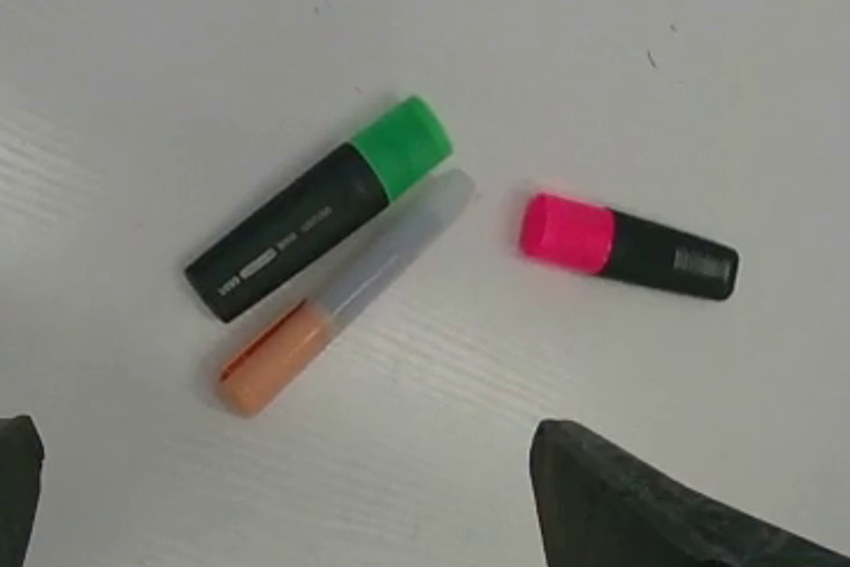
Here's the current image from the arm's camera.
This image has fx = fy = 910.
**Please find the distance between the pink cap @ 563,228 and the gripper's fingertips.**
Roughly 0.227 m.

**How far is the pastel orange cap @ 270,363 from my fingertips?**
Roughly 0.155 m.

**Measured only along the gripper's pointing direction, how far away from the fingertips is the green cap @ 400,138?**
Roughly 0.172 m.

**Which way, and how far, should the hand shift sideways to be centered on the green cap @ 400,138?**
Right by 0.035 m.

